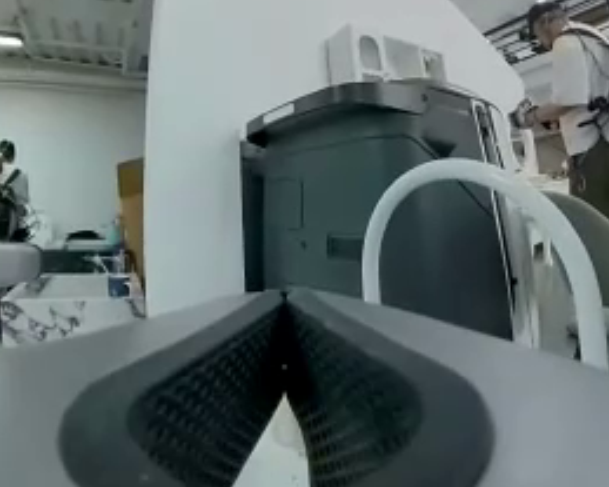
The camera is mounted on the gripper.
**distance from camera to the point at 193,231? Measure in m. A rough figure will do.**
0.90 metres

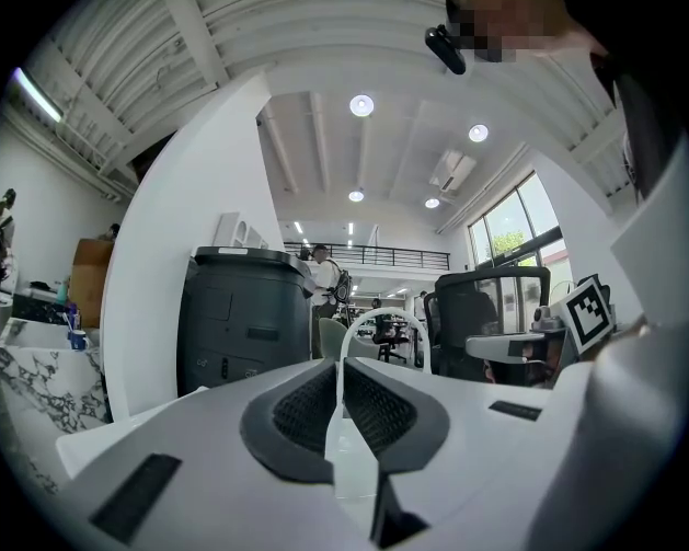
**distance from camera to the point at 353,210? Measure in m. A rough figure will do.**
6.29 metres

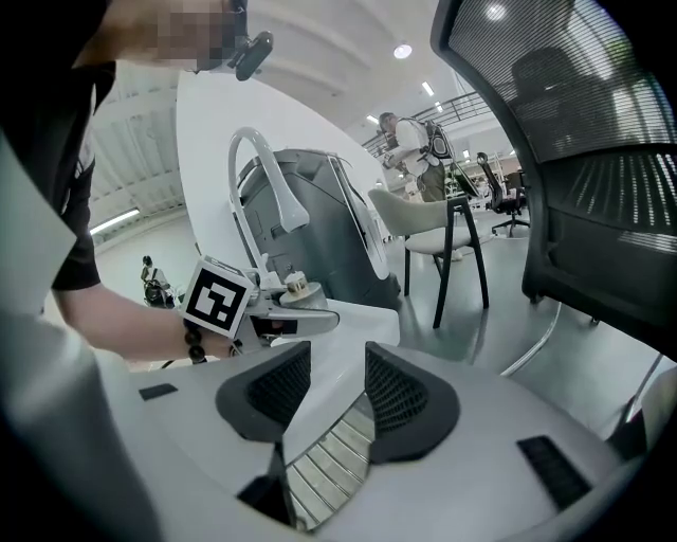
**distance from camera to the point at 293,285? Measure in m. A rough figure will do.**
0.23 metres

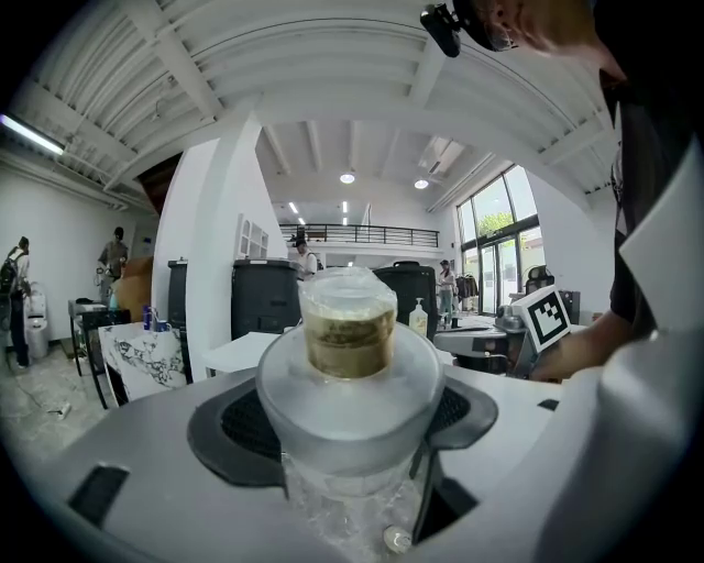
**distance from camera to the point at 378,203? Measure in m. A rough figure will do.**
6.47 metres

